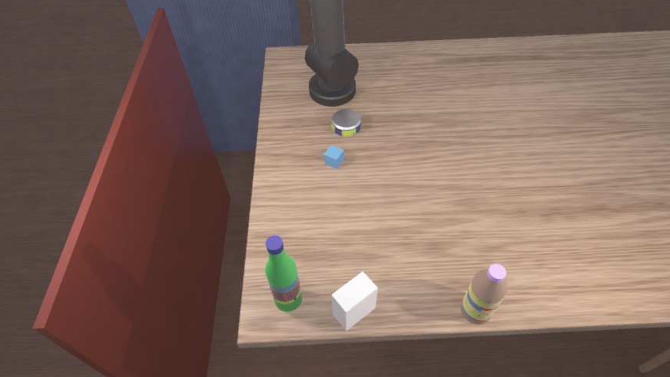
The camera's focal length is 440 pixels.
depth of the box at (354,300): 84.2 centimeters
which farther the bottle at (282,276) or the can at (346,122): The can
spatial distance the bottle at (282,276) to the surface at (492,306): 40.1 centimeters
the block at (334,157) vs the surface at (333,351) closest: The block at (334,157)
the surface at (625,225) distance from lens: 104.6 centimeters
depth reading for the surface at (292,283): 85.0 centimeters
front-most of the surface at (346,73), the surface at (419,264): The surface at (419,264)
